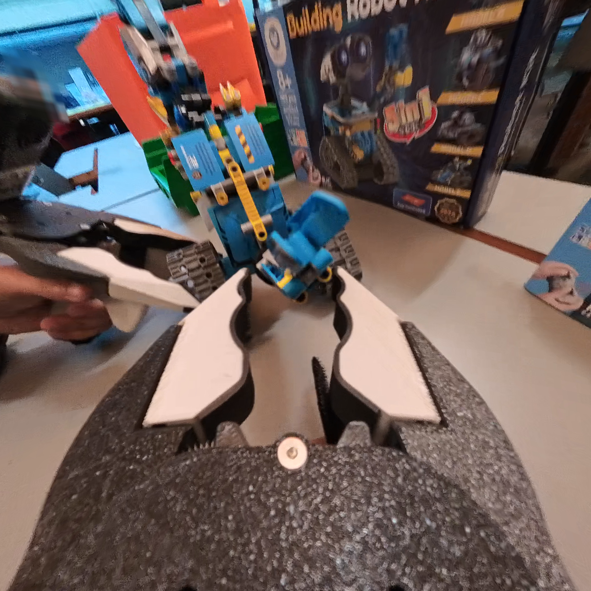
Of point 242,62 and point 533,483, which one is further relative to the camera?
point 242,62

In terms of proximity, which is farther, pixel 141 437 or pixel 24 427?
pixel 24 427

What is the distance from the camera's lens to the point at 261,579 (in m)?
0.037

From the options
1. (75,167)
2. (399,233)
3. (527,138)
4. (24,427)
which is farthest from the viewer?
(527,138)

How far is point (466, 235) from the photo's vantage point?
11.21 inches

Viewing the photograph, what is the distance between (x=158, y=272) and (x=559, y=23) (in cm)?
40.1

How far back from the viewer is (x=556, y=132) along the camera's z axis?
1.056 meters

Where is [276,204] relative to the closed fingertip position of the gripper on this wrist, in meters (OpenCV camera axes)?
(-0.014, -0.055, 0.040)

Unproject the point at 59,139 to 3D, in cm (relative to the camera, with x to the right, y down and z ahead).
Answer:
(-208.0, -137.3, 218.8)

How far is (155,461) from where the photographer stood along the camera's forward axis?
0.176 feet

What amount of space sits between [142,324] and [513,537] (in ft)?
1.026

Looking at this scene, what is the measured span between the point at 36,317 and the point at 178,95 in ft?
0.722

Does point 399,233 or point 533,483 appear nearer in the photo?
point 533,483

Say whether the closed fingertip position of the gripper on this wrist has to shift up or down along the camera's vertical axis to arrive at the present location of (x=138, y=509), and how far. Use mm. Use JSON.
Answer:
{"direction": "down", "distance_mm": 53}

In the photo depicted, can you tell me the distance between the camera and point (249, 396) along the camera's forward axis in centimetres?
7.5

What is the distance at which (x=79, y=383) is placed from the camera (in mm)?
234

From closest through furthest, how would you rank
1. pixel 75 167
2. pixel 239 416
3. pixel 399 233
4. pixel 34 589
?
pixel 34 589, pixel 239 416, pixel 399 233, pixel 75 167

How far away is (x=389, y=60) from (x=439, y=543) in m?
0.340

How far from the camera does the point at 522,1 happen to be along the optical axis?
0.531 ft

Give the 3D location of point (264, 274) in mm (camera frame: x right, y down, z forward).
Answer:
(-21, -15, 169)

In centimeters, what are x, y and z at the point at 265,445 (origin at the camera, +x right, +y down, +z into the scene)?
(-2.1, 10.2, 16.9)

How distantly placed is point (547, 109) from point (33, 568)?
2247 mm

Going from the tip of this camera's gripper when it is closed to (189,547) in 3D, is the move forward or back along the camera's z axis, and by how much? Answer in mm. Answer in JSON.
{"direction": "back", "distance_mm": 112}

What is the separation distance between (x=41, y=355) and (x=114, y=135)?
3220 mm

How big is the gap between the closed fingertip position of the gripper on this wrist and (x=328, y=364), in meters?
0.092

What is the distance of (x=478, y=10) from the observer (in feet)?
0.584

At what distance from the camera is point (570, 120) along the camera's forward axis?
1020 mm
